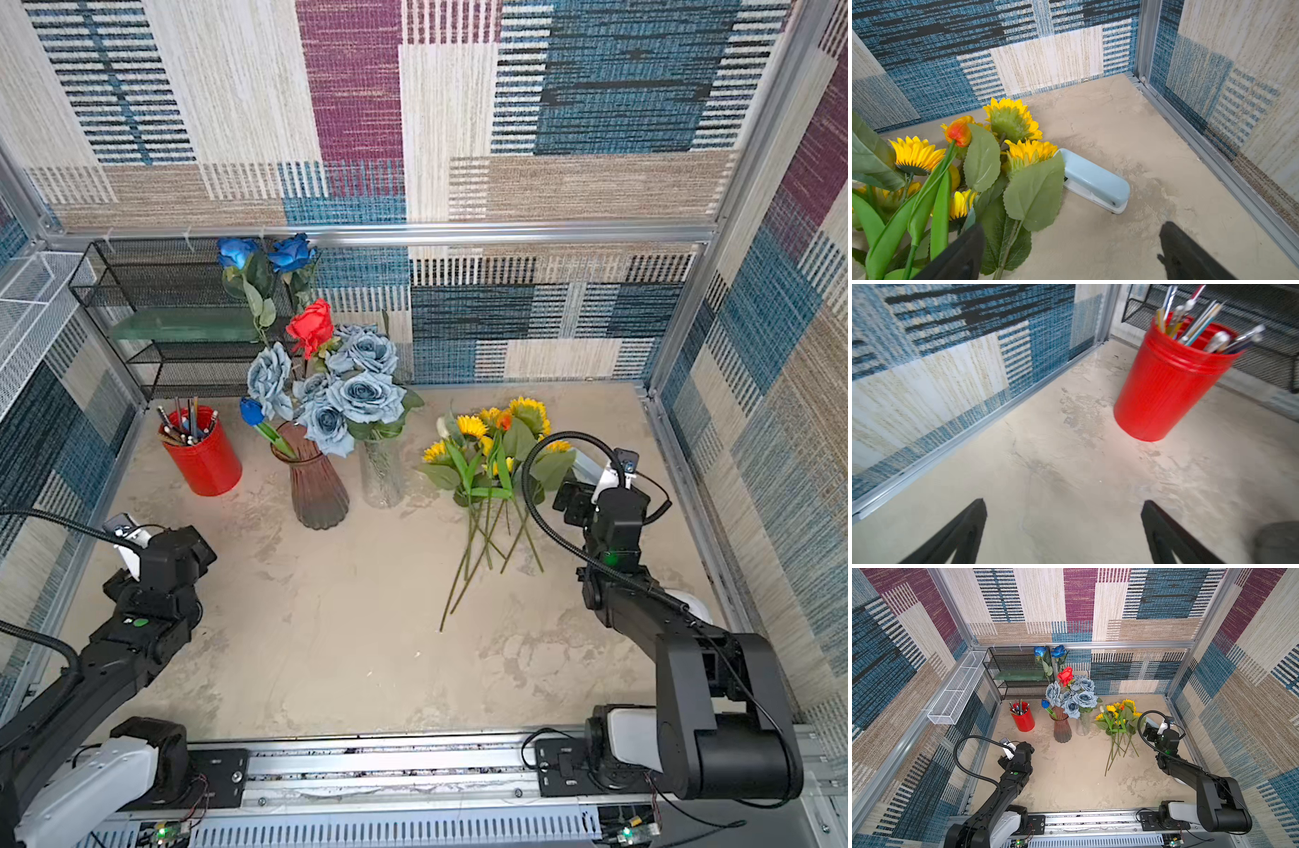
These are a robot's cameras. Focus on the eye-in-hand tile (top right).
Quick sanity check: the spot at (x=875, y=210) more than 0.1 metres out from the camera? Write 1 for yes and 0 for no.

1

Between the spot at (x=1045, y=2) and the light blue stapler at (x=1093, y=179), which is nearer the lens? Use a full sentence.

Of the light blue stapler at (x=1093, y=179) and the spot at (x=1045, y=2), the camera is closer to the light blue stapler at (x=1093, y=179).

Find which of the spot at (x=946, y=56) and the spot at (x=1244, y=42) lies farther from the camera. Use a full sentence.

Between the spot at (x=946, y=56) and the spot at (x=1244, y=42), the object deeper in the scene is the spot at (x=946, y=56).

What distance is the spot at (x=1044, y=148) from the camera at (m)? Use a full sentence.

Along the camera's viewing axis, the spot at (x=1044, y=148) is 0.248 metres out.

Which is nearer in depth, the spot at (x=962, y=231) or the spot at (x=1121, y=172)? Use a full sentence.

When the spot at (x=962, y=231) and the spot at (x=1121, y=172) are compared by distance to the camera, the closer is the spot at (x=962, y=231).

